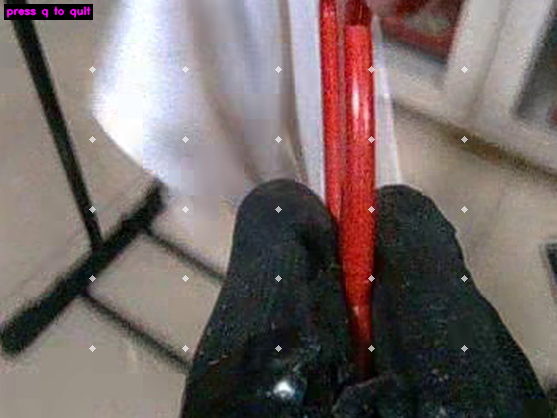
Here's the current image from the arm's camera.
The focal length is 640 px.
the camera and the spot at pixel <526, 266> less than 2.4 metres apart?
Yes.
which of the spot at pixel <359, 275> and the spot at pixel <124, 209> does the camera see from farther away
The spot at pixel <124, 209>.
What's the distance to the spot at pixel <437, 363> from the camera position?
0.064 metres.
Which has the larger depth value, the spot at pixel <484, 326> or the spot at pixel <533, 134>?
The spot at pixel <533, 134>.
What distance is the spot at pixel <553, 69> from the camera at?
1.039 metres.
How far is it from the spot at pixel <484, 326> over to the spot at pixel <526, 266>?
0.985 metres.
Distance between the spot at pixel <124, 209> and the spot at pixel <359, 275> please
0.991 metres.
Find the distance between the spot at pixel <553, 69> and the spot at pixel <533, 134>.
0.111 metres.
